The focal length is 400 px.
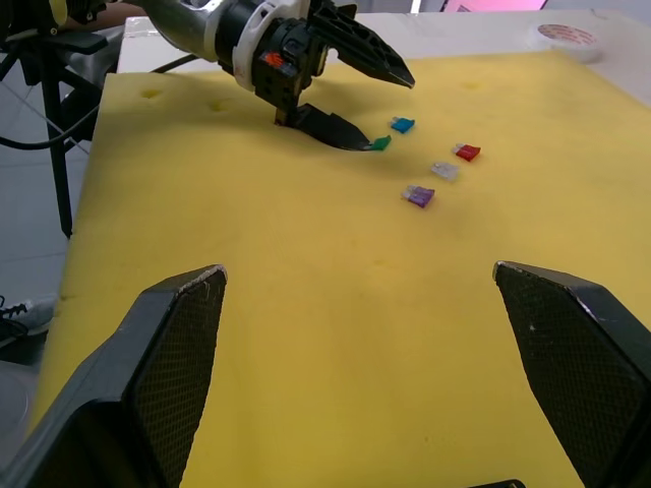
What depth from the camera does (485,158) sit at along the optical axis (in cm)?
31.3

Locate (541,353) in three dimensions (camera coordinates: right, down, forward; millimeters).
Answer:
(45, 23, 85)

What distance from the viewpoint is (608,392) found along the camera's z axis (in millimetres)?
64

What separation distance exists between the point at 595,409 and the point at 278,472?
0.117 metres

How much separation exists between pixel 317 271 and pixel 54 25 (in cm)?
24.6

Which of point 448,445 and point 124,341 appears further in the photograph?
point 448,445

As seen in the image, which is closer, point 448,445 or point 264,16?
point 448,445

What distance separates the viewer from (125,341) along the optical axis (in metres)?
0.063

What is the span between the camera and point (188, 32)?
0.952ft

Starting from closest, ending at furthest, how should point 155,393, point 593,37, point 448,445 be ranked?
point 155,393 → point 448,445 → point 593,37

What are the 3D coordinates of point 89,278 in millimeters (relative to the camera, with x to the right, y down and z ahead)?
(-128, 19, 212)

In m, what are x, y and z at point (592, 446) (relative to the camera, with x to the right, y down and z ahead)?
(0.045, 0.035, 0.068)

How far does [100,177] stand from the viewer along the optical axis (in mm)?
266

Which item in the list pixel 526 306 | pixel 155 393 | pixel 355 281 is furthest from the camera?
pixel 355 281

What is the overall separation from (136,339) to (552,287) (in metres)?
0.077

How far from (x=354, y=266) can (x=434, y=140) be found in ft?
0.516

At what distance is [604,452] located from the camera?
0.214 feet

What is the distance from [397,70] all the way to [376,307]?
0.565 feet

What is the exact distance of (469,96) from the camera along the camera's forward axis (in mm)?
391

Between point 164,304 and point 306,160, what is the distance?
9.00 inches

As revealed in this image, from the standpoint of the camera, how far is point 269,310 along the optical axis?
0.651 ft

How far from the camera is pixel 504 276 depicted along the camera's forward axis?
0.101 m

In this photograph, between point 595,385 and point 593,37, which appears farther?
point 593,37
